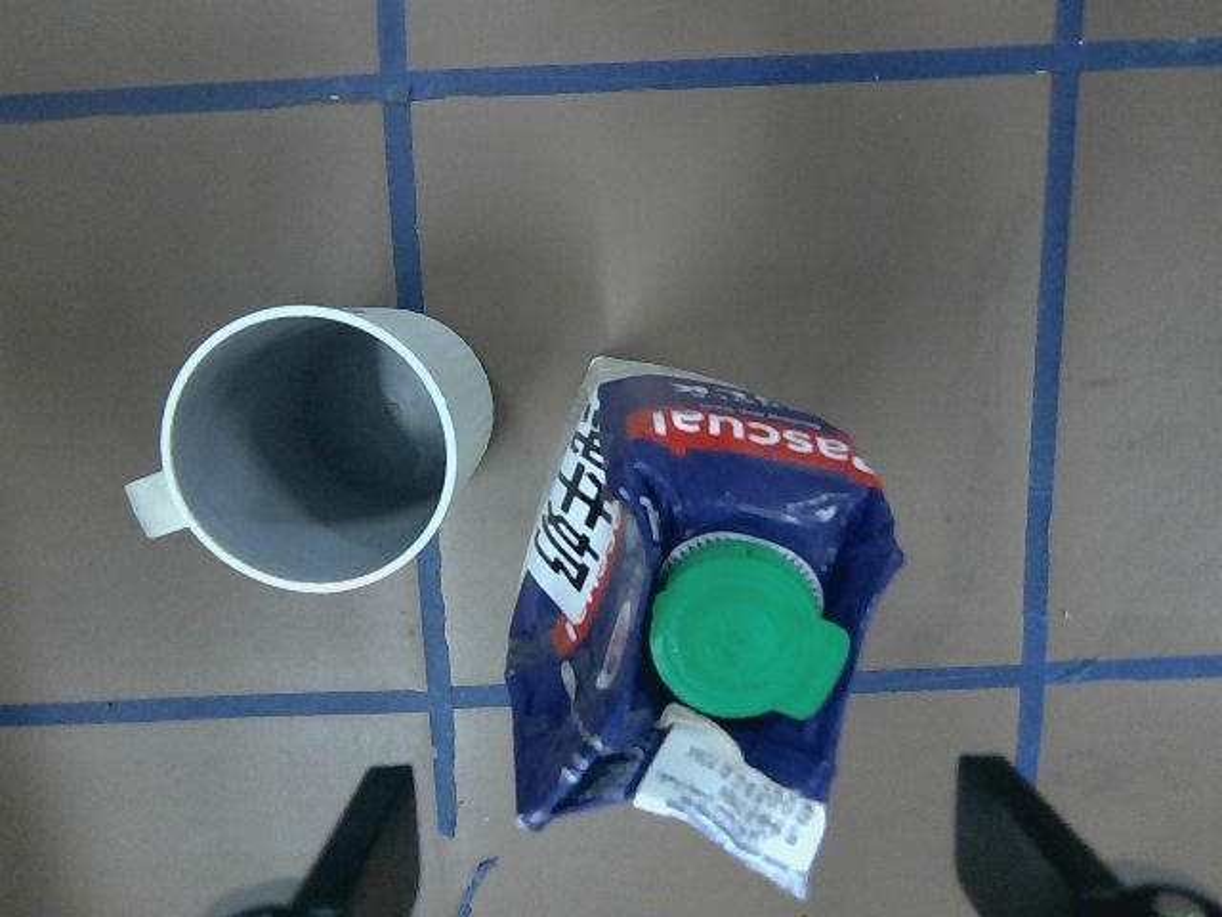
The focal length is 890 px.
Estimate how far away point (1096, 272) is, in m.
0.335
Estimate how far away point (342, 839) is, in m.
0.120
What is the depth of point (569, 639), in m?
0.195
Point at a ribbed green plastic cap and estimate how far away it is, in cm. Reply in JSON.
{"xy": [739, 639], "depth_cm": 15.8}
